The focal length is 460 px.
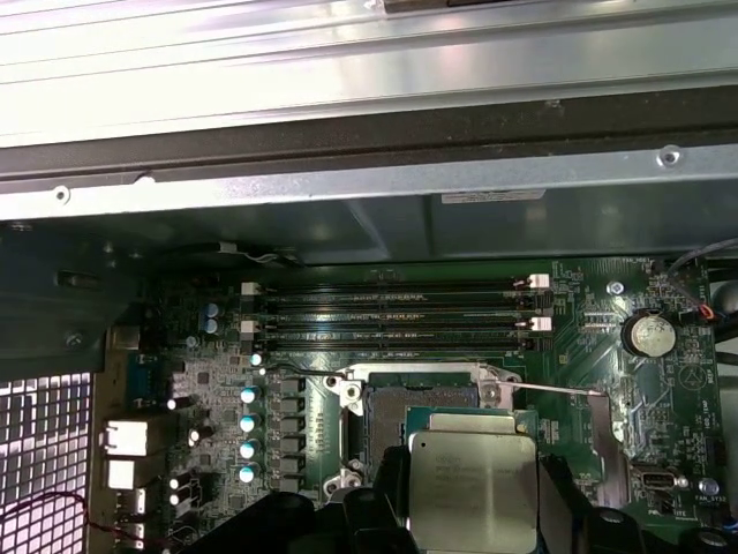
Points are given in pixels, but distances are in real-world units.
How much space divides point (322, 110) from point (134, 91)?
138 millimetres

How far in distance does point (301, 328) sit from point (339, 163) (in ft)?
0.53

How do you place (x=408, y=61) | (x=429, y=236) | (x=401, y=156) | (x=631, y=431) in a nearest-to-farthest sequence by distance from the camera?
1. (x=401, y=156)
2. (x=429, y=236)
3. (x=631, y=431)
4. (x=408, y=61)

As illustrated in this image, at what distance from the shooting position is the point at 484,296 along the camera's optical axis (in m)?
0.23

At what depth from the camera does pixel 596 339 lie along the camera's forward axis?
0.23 m

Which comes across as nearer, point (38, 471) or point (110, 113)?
point (38, 471)

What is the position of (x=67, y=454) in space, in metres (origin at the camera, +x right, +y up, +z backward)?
(-0.144, -0.081, -0.217)

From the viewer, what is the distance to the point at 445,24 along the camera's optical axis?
281 millimetres

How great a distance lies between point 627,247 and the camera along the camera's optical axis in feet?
0.69

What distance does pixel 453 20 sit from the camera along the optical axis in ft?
0.92

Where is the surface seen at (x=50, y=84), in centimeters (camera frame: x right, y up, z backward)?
(-23.0, 14.6, -32.9)

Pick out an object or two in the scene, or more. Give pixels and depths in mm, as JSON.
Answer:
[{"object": "green motherboard", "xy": [575, 347], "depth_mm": 227}, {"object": "thin metal rod", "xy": [557, 389], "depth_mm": 210}, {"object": "cpu", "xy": [472, 486], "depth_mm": 140}, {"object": "coin battery", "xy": [650, 335], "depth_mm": 217}]

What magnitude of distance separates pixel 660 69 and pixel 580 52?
4.4 centimetres

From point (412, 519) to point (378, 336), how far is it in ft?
0.36

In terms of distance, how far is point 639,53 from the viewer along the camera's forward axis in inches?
10.15

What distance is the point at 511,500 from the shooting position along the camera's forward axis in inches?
5.41

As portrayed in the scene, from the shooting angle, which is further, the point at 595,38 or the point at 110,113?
the point at 110,113

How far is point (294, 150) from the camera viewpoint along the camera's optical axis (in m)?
0.10
